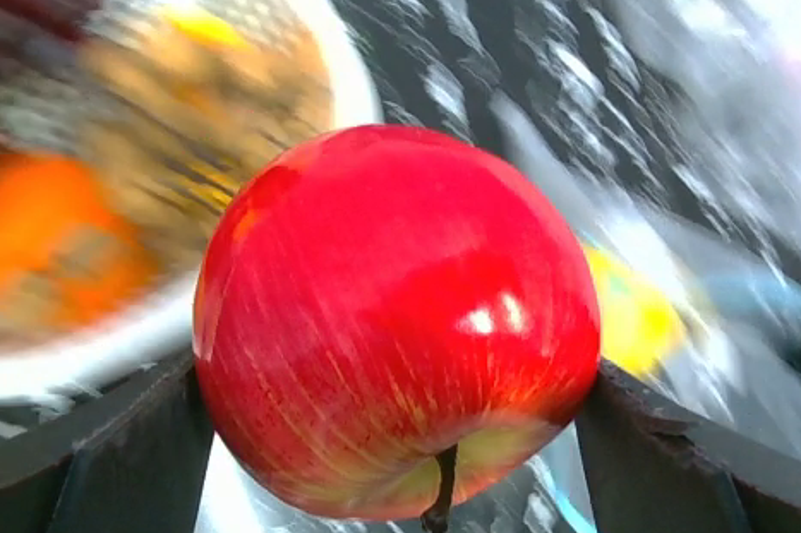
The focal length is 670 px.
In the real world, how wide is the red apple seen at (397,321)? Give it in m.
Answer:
0.073
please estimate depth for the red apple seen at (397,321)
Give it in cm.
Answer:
10.4
